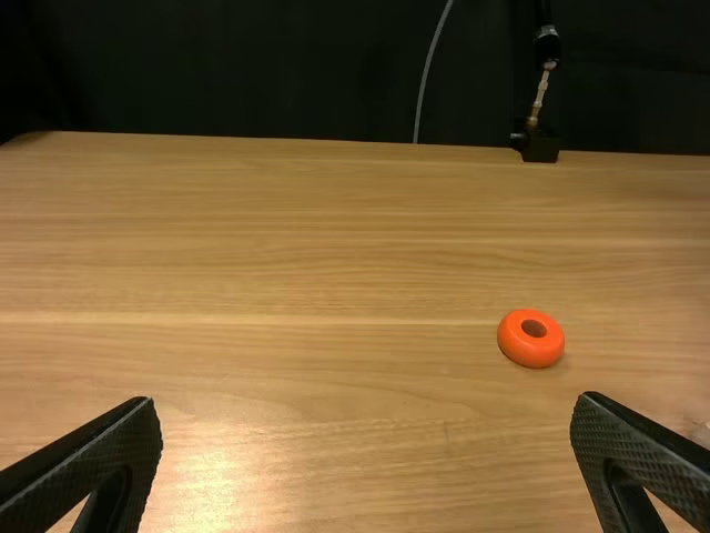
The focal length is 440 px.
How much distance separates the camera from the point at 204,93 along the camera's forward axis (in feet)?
2.063

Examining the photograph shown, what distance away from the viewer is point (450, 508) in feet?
0.690

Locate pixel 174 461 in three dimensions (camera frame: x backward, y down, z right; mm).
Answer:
(-221, 101, -95)

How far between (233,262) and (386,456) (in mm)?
205

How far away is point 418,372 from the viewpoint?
0.911ft

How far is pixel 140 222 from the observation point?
0.400 meters

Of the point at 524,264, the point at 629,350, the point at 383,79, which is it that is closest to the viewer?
the point at 629,350

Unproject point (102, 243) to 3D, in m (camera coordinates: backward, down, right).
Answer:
(-0.369, -0.018, -0.220)

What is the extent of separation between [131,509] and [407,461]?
181 millimetres

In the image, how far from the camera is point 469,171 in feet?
1.750

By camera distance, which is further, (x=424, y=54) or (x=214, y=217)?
(x=424, y=54)

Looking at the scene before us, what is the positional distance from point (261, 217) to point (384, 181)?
15.4cm

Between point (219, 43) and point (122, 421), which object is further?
point (219, 43)

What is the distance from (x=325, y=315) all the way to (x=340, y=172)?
0.243 meters

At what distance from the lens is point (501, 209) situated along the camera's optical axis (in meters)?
0.461

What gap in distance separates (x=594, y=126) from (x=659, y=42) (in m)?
0.137

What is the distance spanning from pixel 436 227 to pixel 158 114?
470 mm

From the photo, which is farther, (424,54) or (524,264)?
(424,54)

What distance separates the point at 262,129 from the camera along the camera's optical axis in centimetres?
66.7

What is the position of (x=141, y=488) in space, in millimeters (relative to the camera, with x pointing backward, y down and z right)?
(-74, 39, -37)

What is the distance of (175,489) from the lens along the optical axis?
210mm

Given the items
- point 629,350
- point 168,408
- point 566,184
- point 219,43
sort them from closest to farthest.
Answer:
point 168,408
point 629,350
point 566,184
point 219,43

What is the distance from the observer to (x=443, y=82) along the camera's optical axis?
64.2 cm
